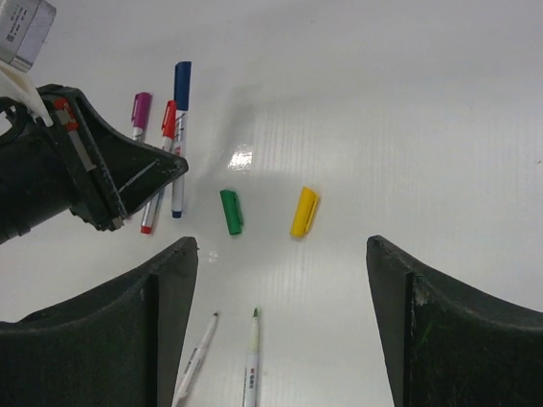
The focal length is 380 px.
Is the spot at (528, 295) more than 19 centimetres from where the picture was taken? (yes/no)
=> yes
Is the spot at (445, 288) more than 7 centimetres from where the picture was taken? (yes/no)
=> yes
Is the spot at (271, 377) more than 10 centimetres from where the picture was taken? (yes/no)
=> yes
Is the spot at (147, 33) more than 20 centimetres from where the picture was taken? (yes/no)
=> yes
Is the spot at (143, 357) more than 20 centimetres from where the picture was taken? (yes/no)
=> no
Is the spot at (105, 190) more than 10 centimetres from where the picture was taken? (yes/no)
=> yes
